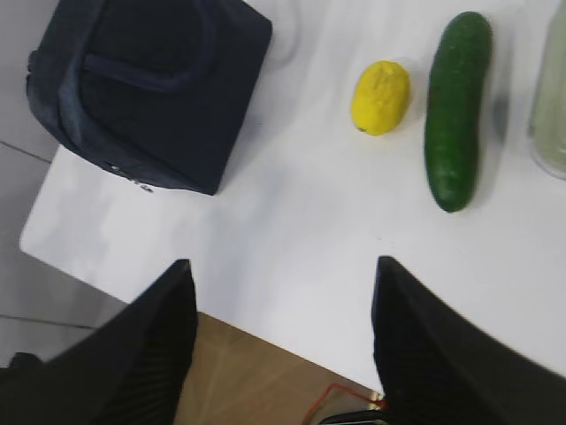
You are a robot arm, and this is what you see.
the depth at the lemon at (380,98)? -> ~37.6 centimeters
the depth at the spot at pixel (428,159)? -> ~34.3 centimeters
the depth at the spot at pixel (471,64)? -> ~34.4 centimeters
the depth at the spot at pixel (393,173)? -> ~38.6 centimeters
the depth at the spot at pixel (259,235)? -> ~45.1 centimeters
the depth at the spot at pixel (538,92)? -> ~28.8 centimeters
